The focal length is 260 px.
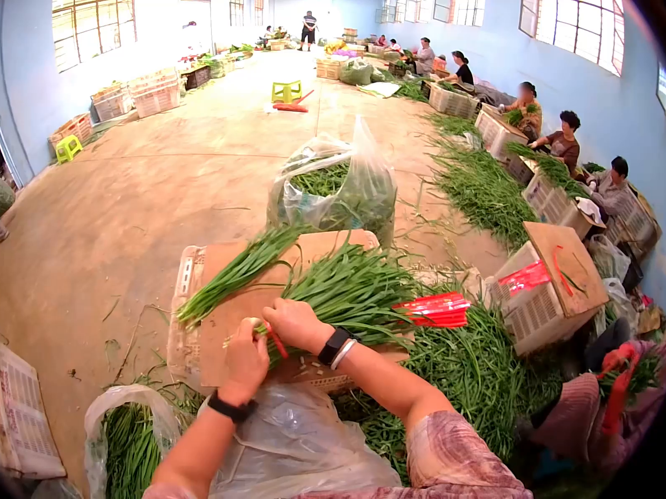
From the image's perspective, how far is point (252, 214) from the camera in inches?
50.30

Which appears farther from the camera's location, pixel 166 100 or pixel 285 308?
pixel 166 100

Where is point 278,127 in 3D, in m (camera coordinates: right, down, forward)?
(-0.450, -1.028, 1.948)

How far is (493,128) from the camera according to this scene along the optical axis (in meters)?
2.067

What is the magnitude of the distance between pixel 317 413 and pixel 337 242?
0.424 meters

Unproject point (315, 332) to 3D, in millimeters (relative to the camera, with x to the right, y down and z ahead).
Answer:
(-26, 129, 383)

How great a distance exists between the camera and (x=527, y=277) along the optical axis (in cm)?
75.2

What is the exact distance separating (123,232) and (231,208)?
631mm

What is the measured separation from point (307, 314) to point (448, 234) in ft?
3.828

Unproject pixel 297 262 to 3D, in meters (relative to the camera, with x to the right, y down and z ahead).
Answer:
(-0.086, 0.032, 0.620)

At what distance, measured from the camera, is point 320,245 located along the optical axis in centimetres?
67.9

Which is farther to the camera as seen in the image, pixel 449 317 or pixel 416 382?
pixel 449 317

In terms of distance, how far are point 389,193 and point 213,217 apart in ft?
2.929

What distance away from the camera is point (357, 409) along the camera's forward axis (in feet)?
2.242

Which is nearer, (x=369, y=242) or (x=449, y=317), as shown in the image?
(x=449, y=317)

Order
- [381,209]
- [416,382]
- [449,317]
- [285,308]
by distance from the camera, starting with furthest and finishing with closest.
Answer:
[381,209]
[449,317]
[285,308]
[416,382]

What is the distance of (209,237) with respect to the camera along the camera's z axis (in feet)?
3.662

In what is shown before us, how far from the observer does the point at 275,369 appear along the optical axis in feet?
1.498

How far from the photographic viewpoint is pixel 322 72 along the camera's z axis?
3.255m

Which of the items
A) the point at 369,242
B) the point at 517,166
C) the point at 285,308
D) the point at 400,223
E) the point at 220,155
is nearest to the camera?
the point at 285,308

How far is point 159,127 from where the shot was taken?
184.7cm

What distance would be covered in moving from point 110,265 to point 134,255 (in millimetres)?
140

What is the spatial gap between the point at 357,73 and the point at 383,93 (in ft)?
1.514
